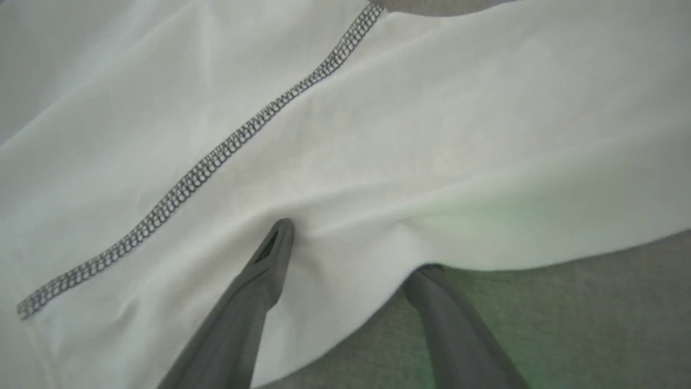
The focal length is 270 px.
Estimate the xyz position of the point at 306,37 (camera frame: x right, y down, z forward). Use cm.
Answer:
(-1.8, -7.7, 13.0)

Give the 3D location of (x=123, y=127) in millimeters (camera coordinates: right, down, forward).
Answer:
(-111, -34, 132)

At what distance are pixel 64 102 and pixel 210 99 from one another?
80 mm

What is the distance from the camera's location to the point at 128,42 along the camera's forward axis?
14.2cm

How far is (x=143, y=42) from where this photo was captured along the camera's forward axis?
13.6 cm

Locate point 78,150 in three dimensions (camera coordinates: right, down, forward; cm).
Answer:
(-13.5, -2.2, 13.1)

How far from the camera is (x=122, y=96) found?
0.437 feet

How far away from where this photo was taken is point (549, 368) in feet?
0.32

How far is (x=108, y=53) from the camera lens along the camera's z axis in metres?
0.14

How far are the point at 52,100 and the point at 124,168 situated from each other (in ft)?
0.23

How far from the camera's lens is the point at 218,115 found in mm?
130

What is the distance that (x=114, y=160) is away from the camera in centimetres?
13.0

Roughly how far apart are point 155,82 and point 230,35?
46 mm

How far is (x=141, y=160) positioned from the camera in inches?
5.12

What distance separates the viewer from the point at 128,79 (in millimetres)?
134

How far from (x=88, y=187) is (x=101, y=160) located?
0.047ft

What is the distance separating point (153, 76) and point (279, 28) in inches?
2.77
